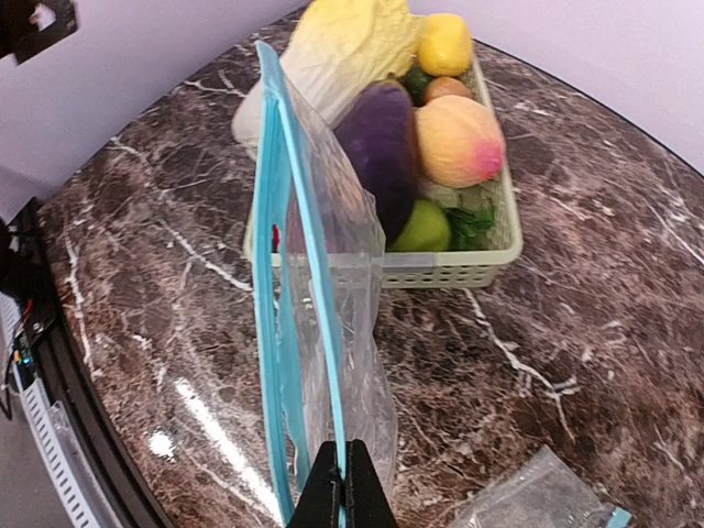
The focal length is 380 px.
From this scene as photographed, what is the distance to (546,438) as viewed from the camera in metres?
0.26

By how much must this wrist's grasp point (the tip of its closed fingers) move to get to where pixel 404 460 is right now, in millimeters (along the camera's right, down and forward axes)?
(50, 105, 179)

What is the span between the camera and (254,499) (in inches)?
10.76

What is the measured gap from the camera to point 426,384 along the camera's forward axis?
297 millimetres

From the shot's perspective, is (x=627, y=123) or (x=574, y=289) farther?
(x=627, y=123)

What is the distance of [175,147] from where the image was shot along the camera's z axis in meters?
0.49

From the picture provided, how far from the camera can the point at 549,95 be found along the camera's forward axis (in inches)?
16.54

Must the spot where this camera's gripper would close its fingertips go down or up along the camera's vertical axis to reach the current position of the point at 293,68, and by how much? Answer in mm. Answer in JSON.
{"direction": "up", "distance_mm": 206}

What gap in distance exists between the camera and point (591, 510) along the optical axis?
0.21 metres

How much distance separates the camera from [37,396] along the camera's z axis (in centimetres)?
34.6

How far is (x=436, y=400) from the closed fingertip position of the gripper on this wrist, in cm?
21.9

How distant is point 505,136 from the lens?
398mm

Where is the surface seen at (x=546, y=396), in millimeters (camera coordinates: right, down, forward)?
(172, 111, 273)

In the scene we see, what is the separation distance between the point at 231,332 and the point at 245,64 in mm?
456

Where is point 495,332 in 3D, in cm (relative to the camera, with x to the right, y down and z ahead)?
(13.3, 5.9, 30.6)

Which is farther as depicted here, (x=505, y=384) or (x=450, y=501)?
(x=505, y=384)

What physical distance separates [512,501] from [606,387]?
12.8 cm

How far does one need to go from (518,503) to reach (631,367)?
6.24 inches

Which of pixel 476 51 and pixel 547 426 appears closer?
pixel 547 426

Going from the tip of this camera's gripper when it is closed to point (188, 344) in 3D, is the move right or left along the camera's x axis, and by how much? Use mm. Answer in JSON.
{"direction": "left", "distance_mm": 152}

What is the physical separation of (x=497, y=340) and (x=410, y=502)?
154 millimetres

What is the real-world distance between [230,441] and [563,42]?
25.01 inches

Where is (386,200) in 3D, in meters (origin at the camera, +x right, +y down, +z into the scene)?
(0.029, -0.041, 0.237)

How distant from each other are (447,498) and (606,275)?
0.25m

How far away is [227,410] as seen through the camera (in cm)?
31.4

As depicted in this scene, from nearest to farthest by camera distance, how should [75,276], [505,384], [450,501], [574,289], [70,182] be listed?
[450,501]
[505,384]
[574,289]
[75,276]
[70,182]

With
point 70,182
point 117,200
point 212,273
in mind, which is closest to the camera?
point 212,273
